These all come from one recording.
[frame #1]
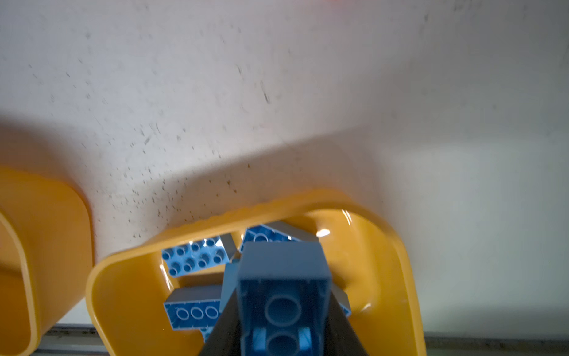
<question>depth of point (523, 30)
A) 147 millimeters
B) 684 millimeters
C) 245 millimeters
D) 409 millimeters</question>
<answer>A</answer>
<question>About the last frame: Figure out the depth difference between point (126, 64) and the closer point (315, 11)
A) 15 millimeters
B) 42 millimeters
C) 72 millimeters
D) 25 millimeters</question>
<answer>D</answer>
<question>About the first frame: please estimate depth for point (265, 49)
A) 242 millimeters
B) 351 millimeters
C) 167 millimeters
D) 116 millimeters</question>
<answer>C</answer>
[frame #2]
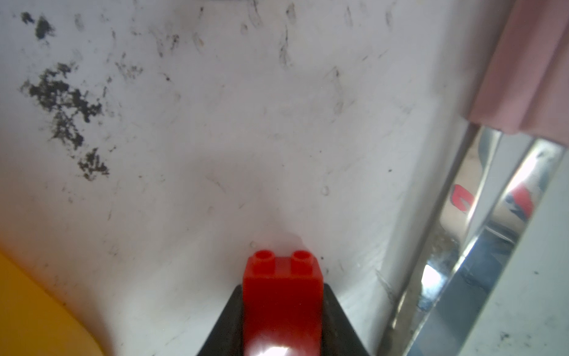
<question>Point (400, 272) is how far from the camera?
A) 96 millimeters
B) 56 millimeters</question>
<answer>A</answer>
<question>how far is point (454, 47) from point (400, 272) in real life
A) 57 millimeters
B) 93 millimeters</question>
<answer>B</answer>
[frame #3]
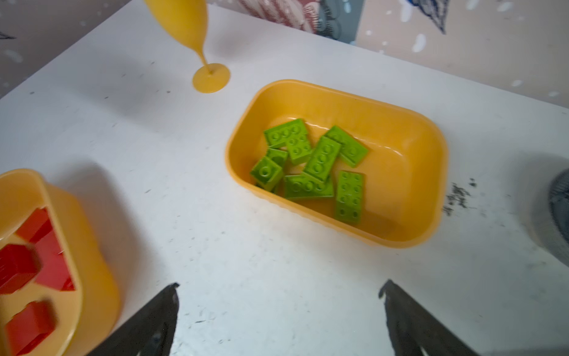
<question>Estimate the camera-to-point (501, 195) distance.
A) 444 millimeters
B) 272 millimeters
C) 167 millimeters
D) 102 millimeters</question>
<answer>B</answer>
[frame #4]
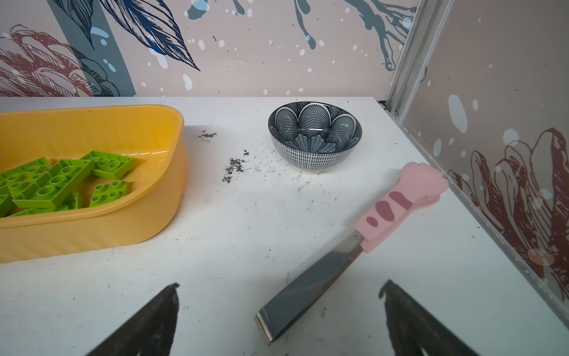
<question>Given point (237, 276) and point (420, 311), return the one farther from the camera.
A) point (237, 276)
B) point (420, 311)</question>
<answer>A</answer>
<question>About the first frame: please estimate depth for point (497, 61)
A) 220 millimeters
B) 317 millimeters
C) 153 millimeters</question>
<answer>C</answer>
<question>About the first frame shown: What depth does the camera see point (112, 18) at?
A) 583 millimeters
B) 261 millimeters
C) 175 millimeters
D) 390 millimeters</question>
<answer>C</answer>
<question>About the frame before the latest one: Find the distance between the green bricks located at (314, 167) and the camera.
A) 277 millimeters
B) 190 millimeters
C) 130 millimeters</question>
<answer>A</answer>
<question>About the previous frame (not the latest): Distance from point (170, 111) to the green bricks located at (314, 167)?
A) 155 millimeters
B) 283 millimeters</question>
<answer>B</answer>
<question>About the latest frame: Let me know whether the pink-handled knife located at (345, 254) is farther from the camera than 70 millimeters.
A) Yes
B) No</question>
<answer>A</answer>
